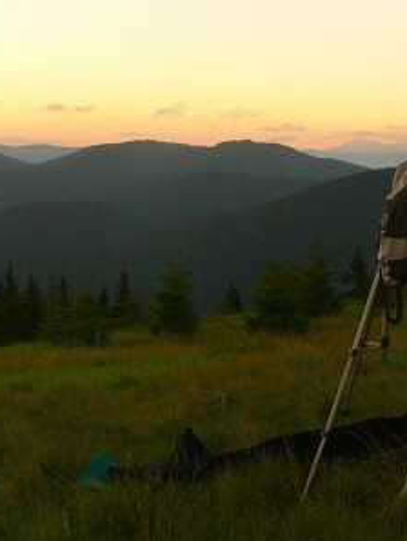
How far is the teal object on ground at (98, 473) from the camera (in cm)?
595.1
